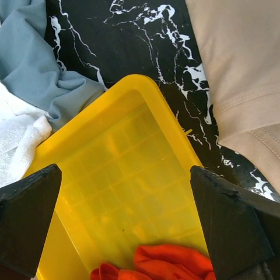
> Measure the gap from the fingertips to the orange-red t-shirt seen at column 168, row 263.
around 14.4 centimeters
